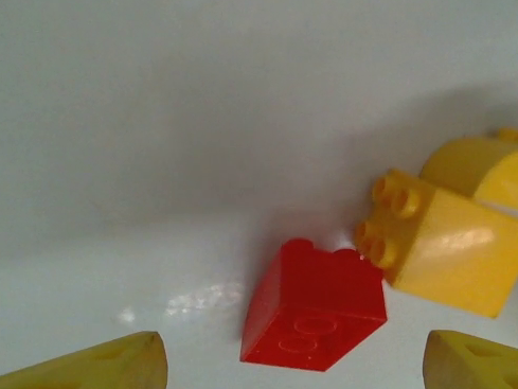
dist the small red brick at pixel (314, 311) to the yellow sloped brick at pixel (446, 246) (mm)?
About 42 millimeters
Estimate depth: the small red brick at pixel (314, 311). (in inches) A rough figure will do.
About 4 inches
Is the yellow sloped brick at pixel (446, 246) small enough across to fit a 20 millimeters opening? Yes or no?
No
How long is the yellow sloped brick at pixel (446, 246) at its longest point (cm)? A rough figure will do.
About 5 centimeters
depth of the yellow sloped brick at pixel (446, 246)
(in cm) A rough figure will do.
About 12 centimeters
